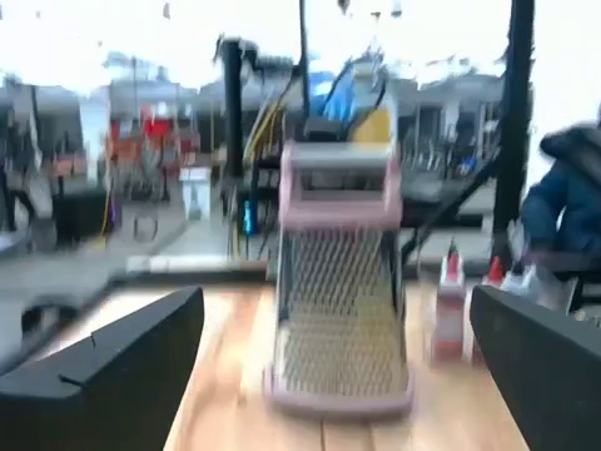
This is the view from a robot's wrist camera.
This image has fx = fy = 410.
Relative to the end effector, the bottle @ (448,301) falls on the right.
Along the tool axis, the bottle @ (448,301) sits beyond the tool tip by 32.6 centimeters.
